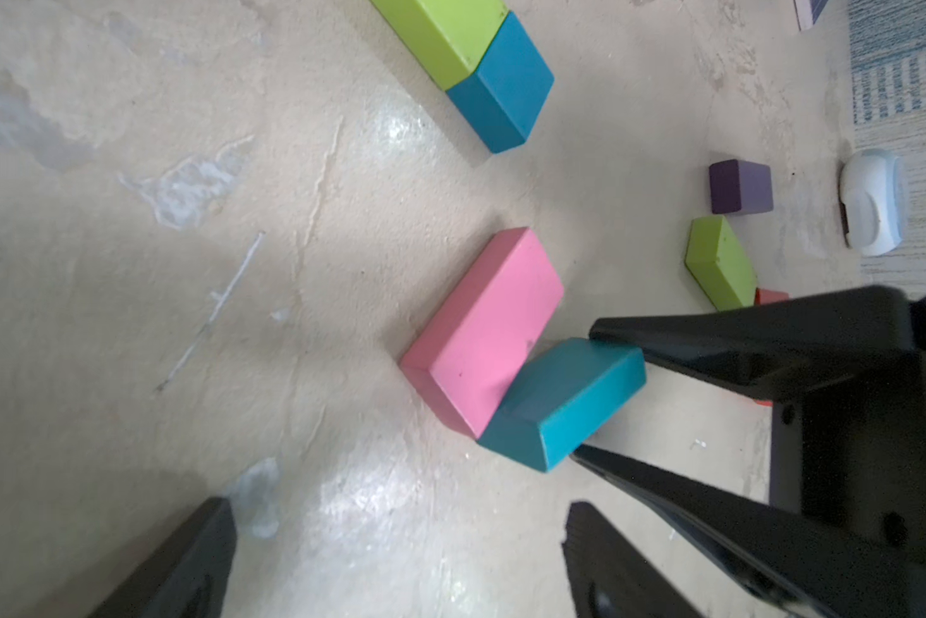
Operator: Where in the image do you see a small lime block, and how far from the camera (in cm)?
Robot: (719, 262), 22.5 cm
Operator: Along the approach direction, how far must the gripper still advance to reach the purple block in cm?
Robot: 18.1 cm
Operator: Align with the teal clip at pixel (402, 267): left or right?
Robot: Not found
